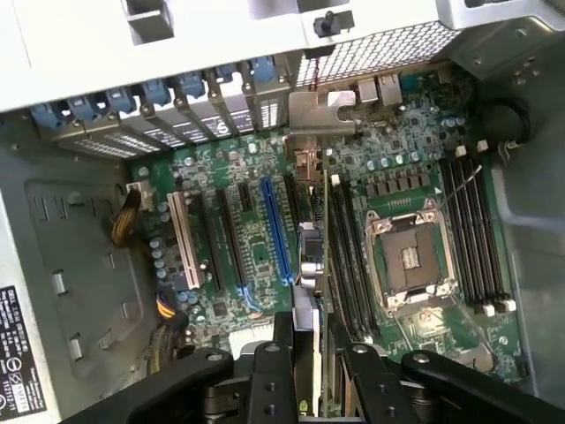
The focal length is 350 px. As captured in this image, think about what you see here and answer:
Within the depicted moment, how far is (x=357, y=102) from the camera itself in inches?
11.58

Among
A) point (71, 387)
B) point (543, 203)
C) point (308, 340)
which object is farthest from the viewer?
point (543, 203)

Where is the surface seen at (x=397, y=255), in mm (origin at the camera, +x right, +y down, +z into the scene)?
(106, 36, 318)

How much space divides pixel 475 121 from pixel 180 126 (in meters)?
0.26

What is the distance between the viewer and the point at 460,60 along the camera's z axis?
0.851ft

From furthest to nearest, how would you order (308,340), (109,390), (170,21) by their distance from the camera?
(170,21) > (109,390) > (308,340)

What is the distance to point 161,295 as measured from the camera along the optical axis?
29.0 cm

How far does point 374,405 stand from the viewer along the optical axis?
0.247 feet

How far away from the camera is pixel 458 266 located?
322 millimetres

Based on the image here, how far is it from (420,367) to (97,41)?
0.37 meters

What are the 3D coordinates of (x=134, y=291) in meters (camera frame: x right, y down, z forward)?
(-0.119, 0.062, 0.281)

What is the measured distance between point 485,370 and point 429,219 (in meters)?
0.15

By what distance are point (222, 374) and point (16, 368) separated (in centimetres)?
14.1

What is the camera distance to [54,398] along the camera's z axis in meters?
0.17

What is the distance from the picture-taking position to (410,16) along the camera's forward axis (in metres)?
0.16

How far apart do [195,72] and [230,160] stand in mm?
128

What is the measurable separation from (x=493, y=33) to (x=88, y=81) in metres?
0.23

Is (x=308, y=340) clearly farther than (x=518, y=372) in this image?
No

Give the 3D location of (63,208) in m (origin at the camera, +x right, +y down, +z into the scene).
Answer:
(-0.135, -0.004, 0.213)

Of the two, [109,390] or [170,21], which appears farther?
[170,21]

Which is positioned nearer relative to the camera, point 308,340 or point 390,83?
point 308,340

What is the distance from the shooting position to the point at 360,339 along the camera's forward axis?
31.3cm

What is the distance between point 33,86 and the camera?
0.518ft
